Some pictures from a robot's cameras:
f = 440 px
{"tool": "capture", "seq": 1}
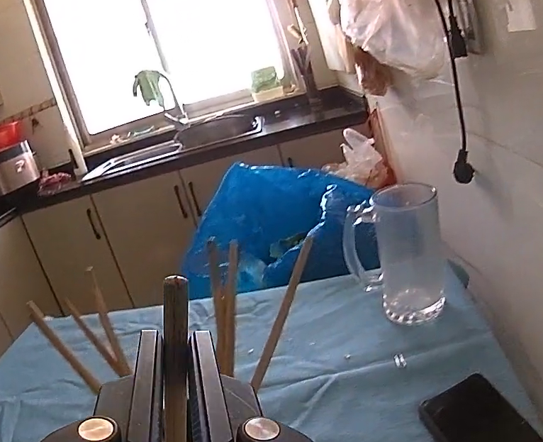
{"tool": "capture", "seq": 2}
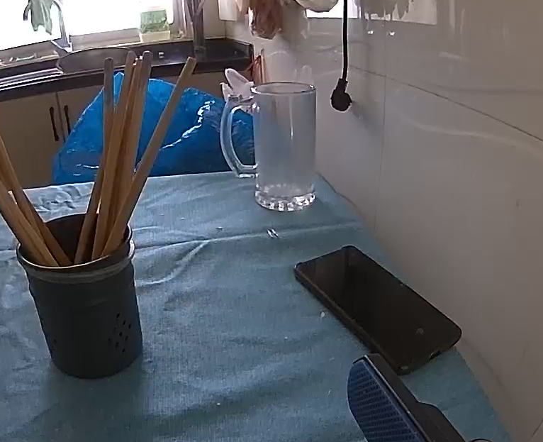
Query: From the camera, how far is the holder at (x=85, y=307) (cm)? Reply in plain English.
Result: The holder at (x=85, y=307) sits 25.8cm from the camera.
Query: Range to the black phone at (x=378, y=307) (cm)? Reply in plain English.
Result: The black phone at (x=378, y=307) is at a depth of 36.6cm.
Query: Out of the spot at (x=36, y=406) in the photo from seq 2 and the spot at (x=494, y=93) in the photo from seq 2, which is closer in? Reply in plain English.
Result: Out of the spot at (x=36, y=406) in the photo from seq 2 and the spot at (x=494, y=93) in the photo from seq 2, closest to the camera is the spot at (x=36, y=406) in the photo from seq 2.
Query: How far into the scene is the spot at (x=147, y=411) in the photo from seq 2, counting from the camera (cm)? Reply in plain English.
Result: From where the picture was taken, the spot at (x=147, y=411) in the photo from seq 2 is about 26.4cm away.
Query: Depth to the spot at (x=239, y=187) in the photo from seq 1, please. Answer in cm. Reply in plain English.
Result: The distance from the camera to the spot at (x=239, y=187) in the photo from seq 1 is 87.8cm.
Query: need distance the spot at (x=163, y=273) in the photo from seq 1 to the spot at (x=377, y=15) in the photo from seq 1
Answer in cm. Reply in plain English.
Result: The real-world distance between the spot at (x=163, y=273) in the photo from seq 1 and the spot at (x=377, y=15) in the photo from seq 1 is approximately 131.5cm.
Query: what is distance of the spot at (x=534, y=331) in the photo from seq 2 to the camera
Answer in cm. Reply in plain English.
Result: The depth at the spot at (x=534, y=331) in the photo from seq 2 is 37.4cm.
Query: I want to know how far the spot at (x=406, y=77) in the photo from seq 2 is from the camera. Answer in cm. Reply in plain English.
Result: The camera's distance to the spot at (x=406, y=77) in the photo from seq 2 comes out to 57.3cm.
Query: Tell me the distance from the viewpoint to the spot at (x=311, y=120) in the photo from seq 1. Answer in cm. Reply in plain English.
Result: Looking through the camera, the spot at (x=311, y=120) in the photo from seq 1 is about 151.7cm away.
